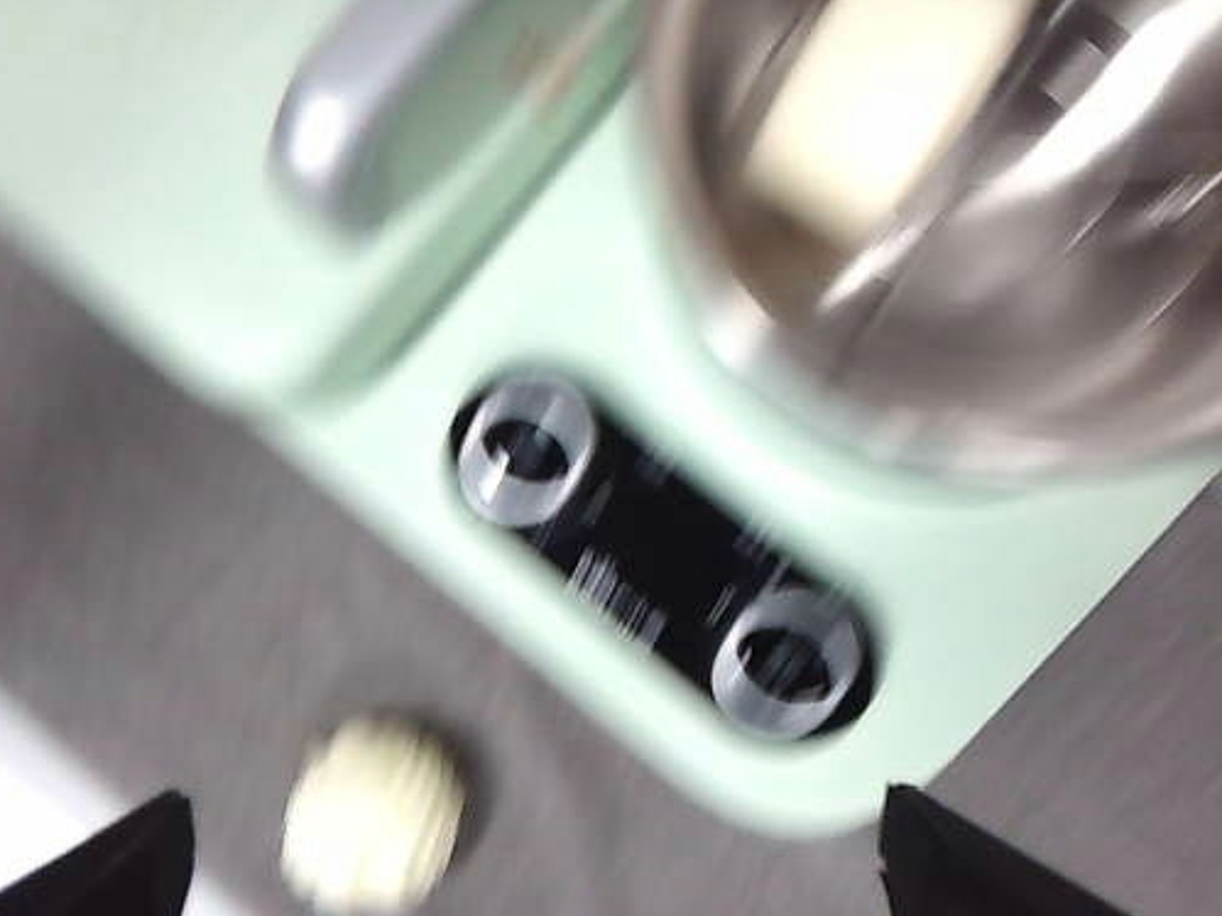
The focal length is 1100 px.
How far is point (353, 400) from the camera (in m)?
0.307
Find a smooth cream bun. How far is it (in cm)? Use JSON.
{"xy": [885, 86], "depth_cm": 22.8}
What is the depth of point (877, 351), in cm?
22.9
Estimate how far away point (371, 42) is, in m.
0.238
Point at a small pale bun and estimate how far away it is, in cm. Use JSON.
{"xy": [373, 816], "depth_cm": 33.8}
